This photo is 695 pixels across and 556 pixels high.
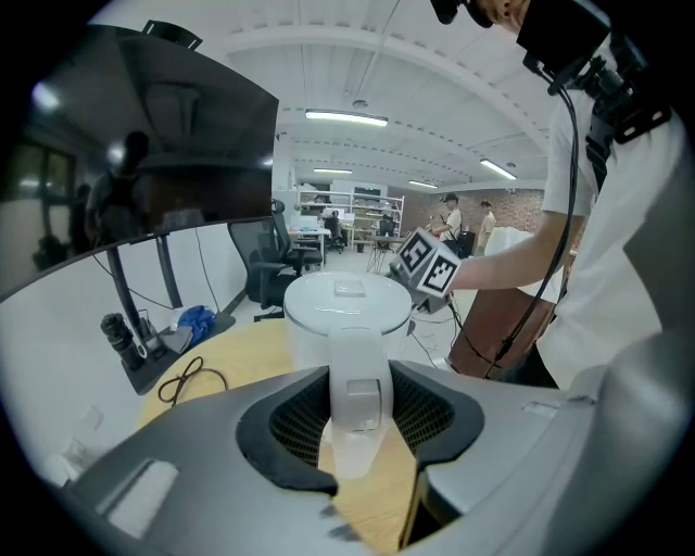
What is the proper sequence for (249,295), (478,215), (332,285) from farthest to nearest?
(478,215), (249,295), (332,285)

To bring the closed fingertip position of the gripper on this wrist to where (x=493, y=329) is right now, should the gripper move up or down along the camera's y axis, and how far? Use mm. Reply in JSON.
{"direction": "down", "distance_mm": 230}

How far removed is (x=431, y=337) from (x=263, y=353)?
1.62m

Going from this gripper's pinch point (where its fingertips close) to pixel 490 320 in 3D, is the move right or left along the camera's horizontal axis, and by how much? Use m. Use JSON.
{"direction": "right", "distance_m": 0.788}

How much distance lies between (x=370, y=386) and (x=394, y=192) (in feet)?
18.61

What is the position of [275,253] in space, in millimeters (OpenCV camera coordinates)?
(-714, -248, 1453)

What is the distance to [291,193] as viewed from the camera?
103.77 inches

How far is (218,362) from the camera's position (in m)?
0.30

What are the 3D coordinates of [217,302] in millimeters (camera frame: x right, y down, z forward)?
(-1325, 225, 1360)

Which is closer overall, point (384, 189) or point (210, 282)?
point (210, 282)

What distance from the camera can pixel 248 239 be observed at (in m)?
1.15

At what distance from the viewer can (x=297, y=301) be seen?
13.6 cm

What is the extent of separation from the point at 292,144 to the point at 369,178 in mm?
2451

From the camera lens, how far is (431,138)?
2487mm

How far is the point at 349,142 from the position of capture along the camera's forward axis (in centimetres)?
315.9

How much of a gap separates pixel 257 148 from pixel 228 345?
862 millimetres

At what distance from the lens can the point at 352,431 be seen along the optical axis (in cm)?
8.4

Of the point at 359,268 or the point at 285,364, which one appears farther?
the point at 359,268

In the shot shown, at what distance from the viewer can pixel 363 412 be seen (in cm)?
8.5

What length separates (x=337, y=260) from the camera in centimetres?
380.1

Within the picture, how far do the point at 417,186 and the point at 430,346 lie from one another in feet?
17.04

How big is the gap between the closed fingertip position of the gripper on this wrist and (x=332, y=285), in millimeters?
70

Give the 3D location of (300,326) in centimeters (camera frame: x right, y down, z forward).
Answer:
(-4.0, 3.7, 12.3)

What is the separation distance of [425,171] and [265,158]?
5.03 metres

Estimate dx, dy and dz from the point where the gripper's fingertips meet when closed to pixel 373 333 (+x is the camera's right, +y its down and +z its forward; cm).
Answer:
(0.8, -1.5, 0.4)

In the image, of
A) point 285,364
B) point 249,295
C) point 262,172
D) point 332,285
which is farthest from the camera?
point 249,295

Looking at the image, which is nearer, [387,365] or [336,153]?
[387,365]
